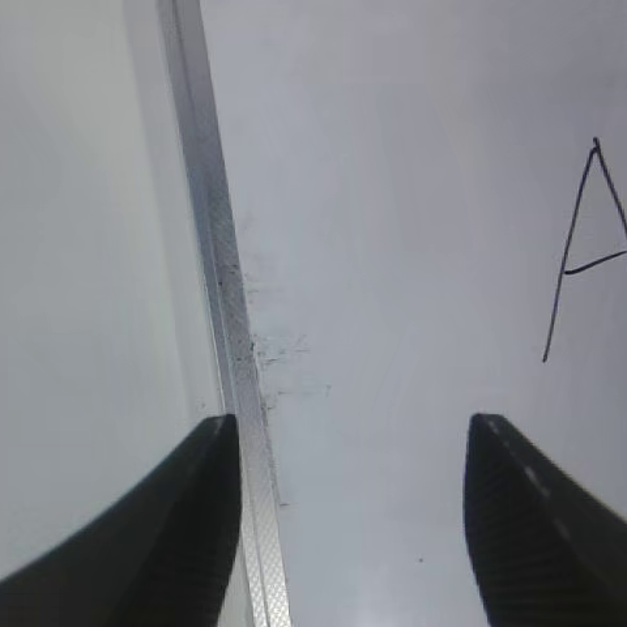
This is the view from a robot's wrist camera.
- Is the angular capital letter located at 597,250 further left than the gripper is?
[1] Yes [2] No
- 2
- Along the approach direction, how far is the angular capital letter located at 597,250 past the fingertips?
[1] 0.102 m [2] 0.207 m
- 2
